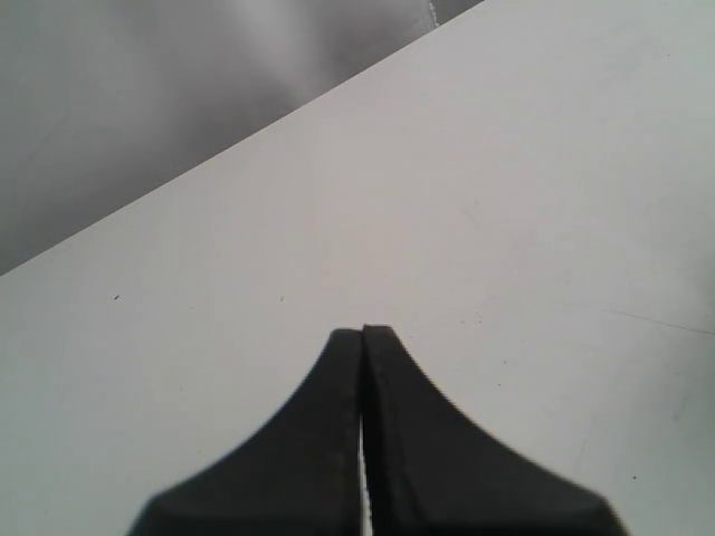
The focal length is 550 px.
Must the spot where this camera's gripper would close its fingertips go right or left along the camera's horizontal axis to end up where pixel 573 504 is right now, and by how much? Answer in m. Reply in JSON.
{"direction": "right", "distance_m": 0.020}

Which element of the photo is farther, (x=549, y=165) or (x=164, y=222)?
(x=164, y=222)

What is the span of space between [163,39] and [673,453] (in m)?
0.593

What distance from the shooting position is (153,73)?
2.022ft

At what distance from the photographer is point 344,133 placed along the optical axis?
1.723 ft

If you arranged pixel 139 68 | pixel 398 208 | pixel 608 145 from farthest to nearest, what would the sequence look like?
pixel 139 68, pixel 398 208, pixel 608 145

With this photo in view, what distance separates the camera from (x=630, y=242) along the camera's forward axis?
0.999 feet

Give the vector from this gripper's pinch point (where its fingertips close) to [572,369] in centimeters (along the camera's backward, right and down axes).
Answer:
(-14.7, 10.3, 2.9)

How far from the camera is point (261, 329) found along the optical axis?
1.269ft

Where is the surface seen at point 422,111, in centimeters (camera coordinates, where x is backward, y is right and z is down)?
(-49.7, 6.1, -11.9)

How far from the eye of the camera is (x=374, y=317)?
35.0 centimetres

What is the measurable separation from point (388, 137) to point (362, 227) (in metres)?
0.111

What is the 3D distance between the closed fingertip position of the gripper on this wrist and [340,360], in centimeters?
2.4

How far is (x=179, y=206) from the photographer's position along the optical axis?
1.818 ft

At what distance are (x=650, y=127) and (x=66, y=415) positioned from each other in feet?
1.501

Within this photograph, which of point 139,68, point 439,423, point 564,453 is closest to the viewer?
point 439,423

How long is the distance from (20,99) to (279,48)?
285mm

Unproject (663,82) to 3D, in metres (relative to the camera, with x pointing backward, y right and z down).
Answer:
(-0.389, 0.215, -0.113)

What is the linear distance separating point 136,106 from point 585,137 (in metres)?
0.483

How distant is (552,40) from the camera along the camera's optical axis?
0.490 meters

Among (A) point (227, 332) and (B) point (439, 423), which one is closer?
(B) point (439, 423)

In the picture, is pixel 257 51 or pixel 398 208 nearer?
pixel 398 208

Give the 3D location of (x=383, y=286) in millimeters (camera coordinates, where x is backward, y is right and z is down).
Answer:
(-366, 19, 29)

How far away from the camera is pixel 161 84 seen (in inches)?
24.58

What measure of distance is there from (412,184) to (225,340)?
0.602 ft

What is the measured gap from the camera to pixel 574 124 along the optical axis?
39.9 centimetres

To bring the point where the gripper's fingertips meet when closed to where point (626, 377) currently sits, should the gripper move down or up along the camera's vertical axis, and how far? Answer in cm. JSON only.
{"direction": "down", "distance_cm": 2.9}
